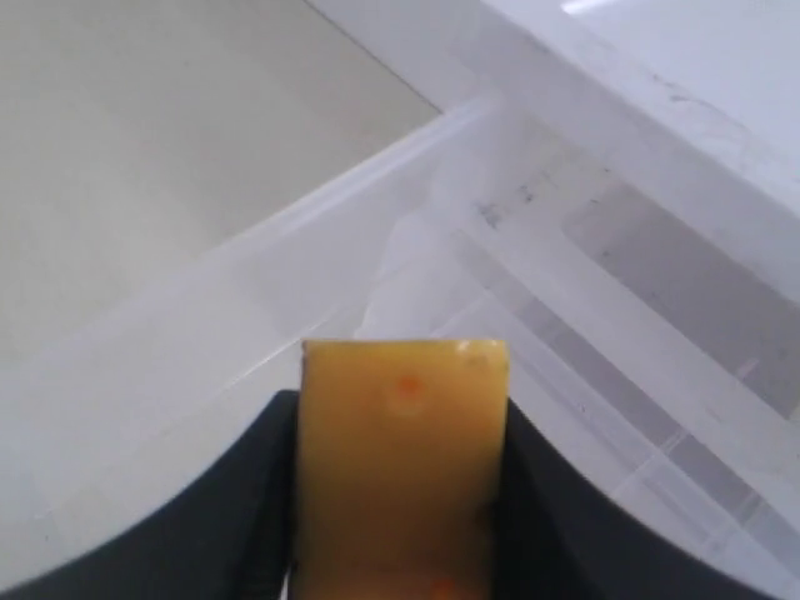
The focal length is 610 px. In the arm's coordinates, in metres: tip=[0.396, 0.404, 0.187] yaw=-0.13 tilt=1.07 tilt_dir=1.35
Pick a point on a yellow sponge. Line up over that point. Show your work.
Yellow sponge: at (403, 463)
Spot straight below the gripper: (395, 438)
Gap right in the picture ≈ -0.002 m
Gap up in the picture ≈ -0.011 m
Picture right, in the arm's axes = (cos(yaw), sin(yaw)) = (cos(-0.13), sin(-0.13)) = (0.992, -0.130)
Picture up, in the arm's axes = (-sin(yaw), cos(yaw)) = (0.130, 0.992)
Move = gap right · picture right + gap up · picture up = -0.002 · (0.992, -0.130) + (-0.011) · (0.130, 0.992) = (-0.003, -0.011) m
Goal = tip + move = (0.396, 0.404) + (-0.003, -0.011) = (0.393, 0.393) m
Length of the move = √((-0.003)² + (-0.011)²) = 0.011 m
Lined up before moving (within 0.02 m)? 0.011 < 0.02, so yes
